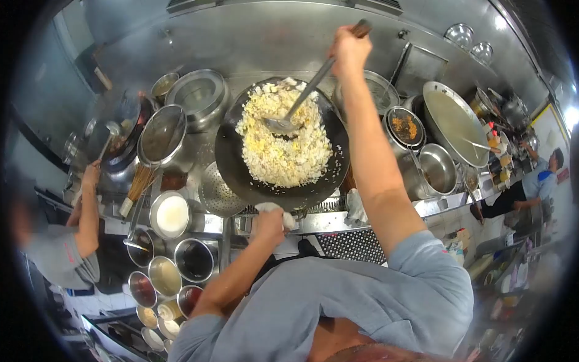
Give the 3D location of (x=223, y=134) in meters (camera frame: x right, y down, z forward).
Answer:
(-0.223, -0.154, 0.600)

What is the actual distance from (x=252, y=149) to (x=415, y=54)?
1.05 m

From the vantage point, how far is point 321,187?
60.0cm

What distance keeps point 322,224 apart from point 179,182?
62.7cm

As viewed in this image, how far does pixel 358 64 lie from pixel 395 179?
0.21 metres

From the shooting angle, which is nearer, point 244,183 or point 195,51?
point 244,183

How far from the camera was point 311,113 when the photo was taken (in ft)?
2.12

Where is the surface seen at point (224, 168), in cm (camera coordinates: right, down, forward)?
(-20.1, -3.6, 56.0)

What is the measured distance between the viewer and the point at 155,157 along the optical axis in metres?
0.57

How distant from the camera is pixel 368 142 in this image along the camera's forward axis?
0.30m

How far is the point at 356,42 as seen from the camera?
0.843ft

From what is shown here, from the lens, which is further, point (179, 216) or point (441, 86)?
point (441, 86)

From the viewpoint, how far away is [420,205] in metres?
0.73

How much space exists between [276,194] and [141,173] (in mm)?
646

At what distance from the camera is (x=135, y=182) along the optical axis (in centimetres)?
65.9

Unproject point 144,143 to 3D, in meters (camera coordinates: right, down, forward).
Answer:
(-0.577, -0.129, 0.579)

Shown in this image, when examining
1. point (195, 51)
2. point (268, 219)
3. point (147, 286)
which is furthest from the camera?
point (195, 51)

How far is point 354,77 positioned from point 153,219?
2.564ft

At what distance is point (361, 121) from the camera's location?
30.3 centimetres

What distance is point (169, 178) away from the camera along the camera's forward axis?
2.388 feet

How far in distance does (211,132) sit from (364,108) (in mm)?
793

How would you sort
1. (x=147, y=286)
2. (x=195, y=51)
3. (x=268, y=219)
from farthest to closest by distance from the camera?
(x=195, y=51)
(x=147, y=286)
(x=268, y=219)
